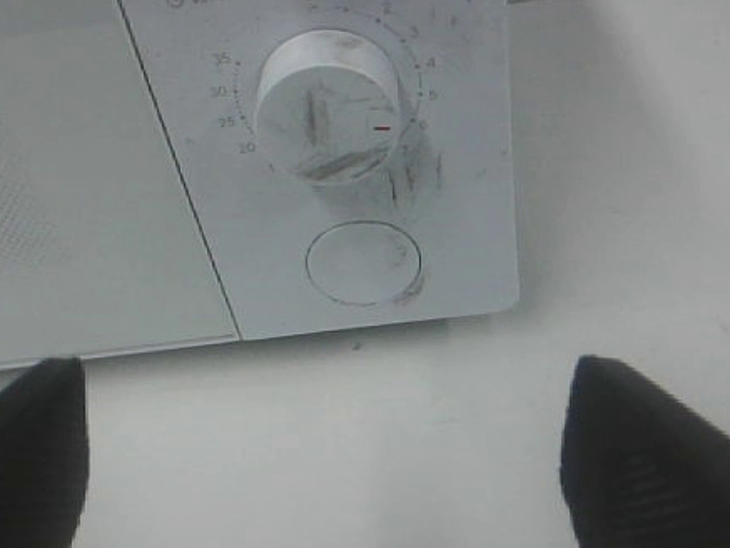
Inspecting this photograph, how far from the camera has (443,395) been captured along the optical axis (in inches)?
10.92

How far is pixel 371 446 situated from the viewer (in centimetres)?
26.7

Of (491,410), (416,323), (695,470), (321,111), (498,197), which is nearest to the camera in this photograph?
(695,470)

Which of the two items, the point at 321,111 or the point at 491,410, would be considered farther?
the point at 491,410

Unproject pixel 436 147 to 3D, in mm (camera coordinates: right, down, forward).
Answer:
(20, -35, 229)

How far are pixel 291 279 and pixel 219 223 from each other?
31 mm

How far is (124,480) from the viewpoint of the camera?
0.894 ft

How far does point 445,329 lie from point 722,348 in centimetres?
8.8

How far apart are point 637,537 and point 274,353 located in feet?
0.683

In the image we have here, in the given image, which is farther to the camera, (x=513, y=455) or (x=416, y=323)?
(x=416, y=323)

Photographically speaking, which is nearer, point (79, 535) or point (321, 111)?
point (321, 111)

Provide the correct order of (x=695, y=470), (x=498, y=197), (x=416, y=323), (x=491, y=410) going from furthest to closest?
(x=416, y=323)
(x=491, y=410)
(x=498, y=197)
(x=695, y=470)

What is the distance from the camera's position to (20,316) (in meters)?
0.273

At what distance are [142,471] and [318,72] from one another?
15.0 cm

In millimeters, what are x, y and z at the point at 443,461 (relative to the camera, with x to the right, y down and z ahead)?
(23, 56, 259)

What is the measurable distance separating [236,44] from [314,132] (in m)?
0.030

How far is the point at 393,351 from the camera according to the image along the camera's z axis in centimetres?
29.3

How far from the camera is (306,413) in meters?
0.280

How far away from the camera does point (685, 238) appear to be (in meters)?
0.313

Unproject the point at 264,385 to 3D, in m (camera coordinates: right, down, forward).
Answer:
(-0.035, 0.038, 0.292)

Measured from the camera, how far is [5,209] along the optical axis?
242 mm

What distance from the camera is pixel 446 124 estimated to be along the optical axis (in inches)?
8.81

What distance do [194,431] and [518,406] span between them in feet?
0.348
